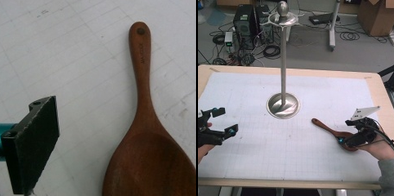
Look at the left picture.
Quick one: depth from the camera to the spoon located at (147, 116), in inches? approx. 6.1 in
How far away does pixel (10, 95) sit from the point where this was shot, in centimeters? approx. 19.1 cm
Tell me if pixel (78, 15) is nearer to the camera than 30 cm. yes
